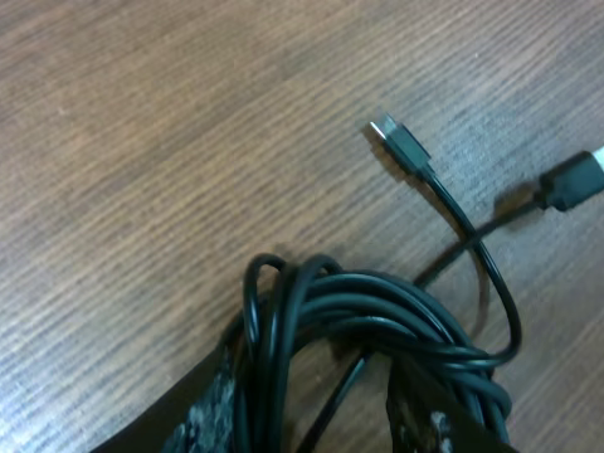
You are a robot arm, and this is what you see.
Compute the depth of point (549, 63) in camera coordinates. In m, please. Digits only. 0.160
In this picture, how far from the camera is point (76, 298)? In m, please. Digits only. 0.118
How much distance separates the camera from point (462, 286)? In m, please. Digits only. 0.138
